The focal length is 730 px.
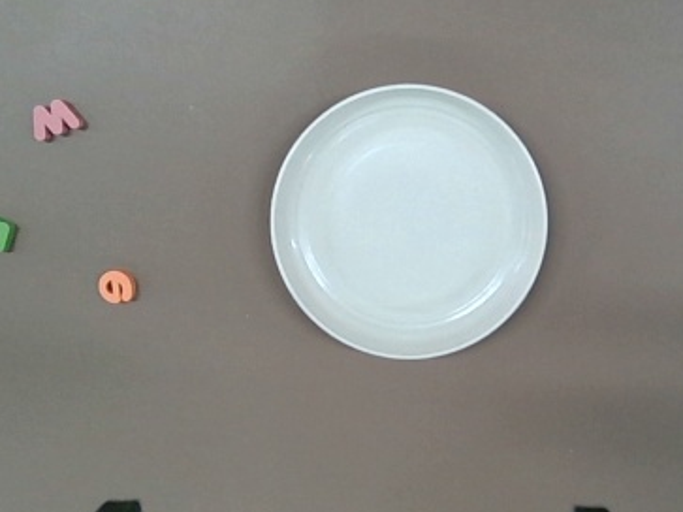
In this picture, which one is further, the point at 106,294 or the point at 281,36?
the point at 106,294

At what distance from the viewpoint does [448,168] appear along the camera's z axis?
52.8 cm

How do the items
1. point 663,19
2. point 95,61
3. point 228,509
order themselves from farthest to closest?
1. point 228,509
2. point 95,61
3. point 663,19

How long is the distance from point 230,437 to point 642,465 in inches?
12.91

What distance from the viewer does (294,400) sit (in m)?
0.58

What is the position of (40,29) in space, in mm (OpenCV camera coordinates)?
(-218, -165, 550)

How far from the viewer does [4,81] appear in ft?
1.84

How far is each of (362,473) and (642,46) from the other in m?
0.39

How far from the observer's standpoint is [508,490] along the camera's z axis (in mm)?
571

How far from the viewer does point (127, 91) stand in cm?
55.1

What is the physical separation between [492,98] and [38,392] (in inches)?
16.62

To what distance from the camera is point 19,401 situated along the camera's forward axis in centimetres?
60.6

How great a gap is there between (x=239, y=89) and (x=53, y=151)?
0.15 meters

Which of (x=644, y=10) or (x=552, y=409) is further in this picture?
(x=552, y=409)

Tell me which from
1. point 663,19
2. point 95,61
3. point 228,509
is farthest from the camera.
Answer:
point 228,509

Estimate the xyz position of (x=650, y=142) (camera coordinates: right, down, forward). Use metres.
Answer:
(0.225, -0.083, 0.512)

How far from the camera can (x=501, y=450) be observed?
0.57 metres

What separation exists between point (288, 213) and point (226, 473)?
0.725 ft

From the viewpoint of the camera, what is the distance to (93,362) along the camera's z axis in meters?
0.59

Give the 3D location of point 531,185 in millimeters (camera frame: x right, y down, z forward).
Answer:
(135, -50, 508)

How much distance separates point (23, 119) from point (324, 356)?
0.29 metres

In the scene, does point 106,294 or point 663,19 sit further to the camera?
point 106,294

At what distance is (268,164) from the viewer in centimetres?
54.8
